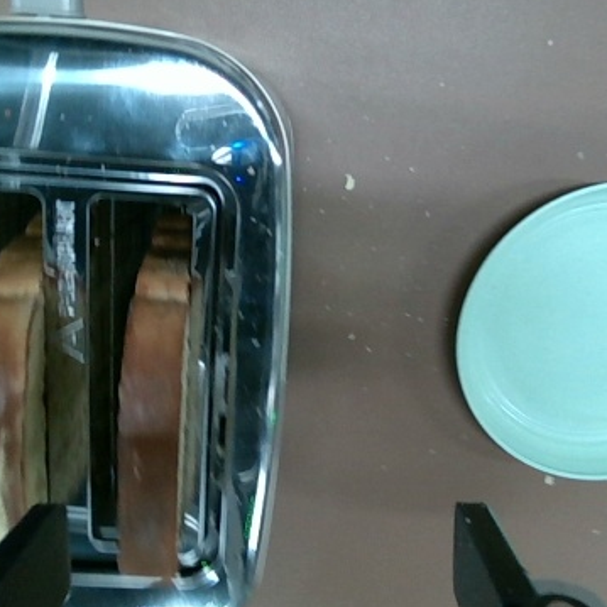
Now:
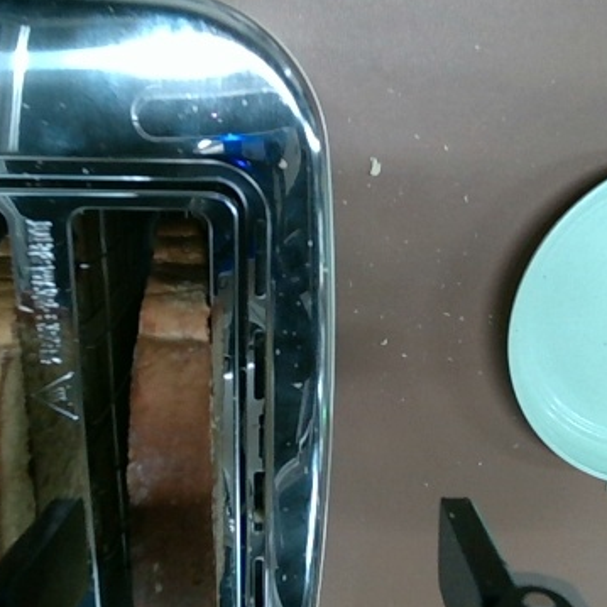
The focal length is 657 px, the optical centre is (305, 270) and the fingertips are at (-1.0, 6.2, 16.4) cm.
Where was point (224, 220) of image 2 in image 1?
[204, 211]
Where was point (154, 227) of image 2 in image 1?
[154, 219]
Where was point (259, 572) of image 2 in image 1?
[219, 498]
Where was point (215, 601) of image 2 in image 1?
[177, 512]
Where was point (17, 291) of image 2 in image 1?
[45, 256]
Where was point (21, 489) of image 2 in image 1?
[37, 409]
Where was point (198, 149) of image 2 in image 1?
[188, 156]
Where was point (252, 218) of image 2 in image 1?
[227, 211]
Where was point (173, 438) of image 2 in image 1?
[154, 372]
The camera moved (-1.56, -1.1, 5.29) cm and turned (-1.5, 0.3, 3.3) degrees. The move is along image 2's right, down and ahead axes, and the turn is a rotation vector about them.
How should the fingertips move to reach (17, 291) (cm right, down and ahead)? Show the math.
Match in image 1: (45, 256)
Lens distortion: small
With the camera's turn undone = (45, 256) rotated by (1.5, -0.3, -3.3) degrees = (40, 254)
Parallax in y = 254 - 291 = -37 px
Pixels from centre = 254 - 270 = -16 px
Depth = (focal length · move down - pixels from centre · move ahead) / parallax = (657 · (-1.1) - (-16) · 5.29) / (-37) = (-722.7 - (-84.64)) / (-37) = -638.06 / (-37) = 17.2 cm
Right of the camera = (x - centre x) · depth / focal length = (17 - 305) · 17.2 / 657 = -7.5 cm
Down from the camera = (y - centre y) · depth / focal length = (291 - 270) · 17.2 / 657 = 0.5 cm
Offset = (right, down, depth) - fingertips = (-7.5, 0.5, 17.2) - (-1.0, 6.2, 16.4) = (-6.5, -5.7, 0.8) cm
Would the fingertips close on that exact spot? no
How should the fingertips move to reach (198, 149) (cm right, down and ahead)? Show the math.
Match in image 1: (188, 156)
Lens distortion: small
With the camera's turn undone = (188, 156) rotated by (1.5, -0.3, -3.3) degrees = (177, 145)
Parallax in x = 177 - 198 = -21 px
Pixels from centre = 177 - 305 = -128 px
Depth = (focal length · move right - pixels from centre · move ahead) / parallax = (657 · (-1.56) - (-128) · 5.29) / (-21) = (-1024.92 - (-677.12)) / (-21) = -347.8 / (-21) = 16.6 cm
Right of the camera = (x - centre x) · depth / focal length = (198 - 305) · 16.6 / 657 = -2.7 cm
Down from the camera = (y - centre y) · depth / focal length = (149 - 270) · 16.6 / 657 = -3.1 cm
Offset = (right, down, depth) - fingertips = (-2.7, -3.1, 16.6) - (-1.0, 6.2, 16.4) = (-1.7, -9.3, 0.2) cm
Would the fingertips close on that exact spot? no
